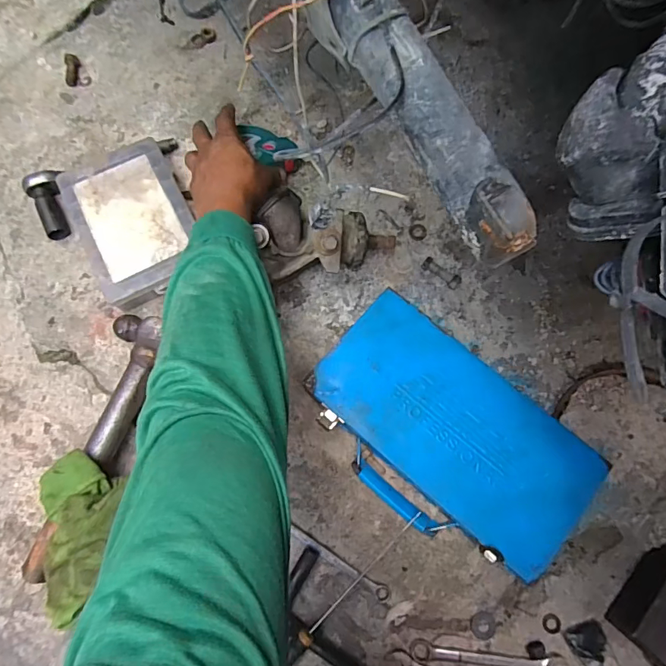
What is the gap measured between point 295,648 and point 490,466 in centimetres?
27.8

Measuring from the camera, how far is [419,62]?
0.886 ft

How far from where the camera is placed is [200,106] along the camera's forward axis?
0.660 meters

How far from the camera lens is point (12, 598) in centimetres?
52.6

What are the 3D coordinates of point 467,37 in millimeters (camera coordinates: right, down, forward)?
(207, -456, 695)

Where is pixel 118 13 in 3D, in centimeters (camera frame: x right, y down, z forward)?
(-34.8, -51.9, 73.2)

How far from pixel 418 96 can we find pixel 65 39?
742 millimetres

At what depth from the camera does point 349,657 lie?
497mm

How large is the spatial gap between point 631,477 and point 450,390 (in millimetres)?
239

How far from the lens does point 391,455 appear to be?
1.563 ft

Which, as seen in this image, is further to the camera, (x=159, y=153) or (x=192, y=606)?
(x=159, y=153)

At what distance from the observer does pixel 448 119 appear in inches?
10.36

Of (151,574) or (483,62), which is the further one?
(483,62)

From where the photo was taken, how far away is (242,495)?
8.90 inches

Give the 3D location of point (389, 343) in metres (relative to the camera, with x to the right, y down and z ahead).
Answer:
(0.063, 0.012, 0.505)

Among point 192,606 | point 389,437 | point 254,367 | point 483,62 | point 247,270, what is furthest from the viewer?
point 483,62

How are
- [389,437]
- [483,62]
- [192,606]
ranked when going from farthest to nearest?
[483,62] → [389,437] → [192,606]

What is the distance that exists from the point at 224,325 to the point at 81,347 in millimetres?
343

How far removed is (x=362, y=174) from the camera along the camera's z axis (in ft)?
2.044

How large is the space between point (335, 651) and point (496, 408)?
0.322m

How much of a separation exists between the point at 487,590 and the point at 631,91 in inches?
19.15

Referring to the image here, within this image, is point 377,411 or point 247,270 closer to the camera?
point 247,270

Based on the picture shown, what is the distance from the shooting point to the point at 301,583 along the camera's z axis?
19.87 inches
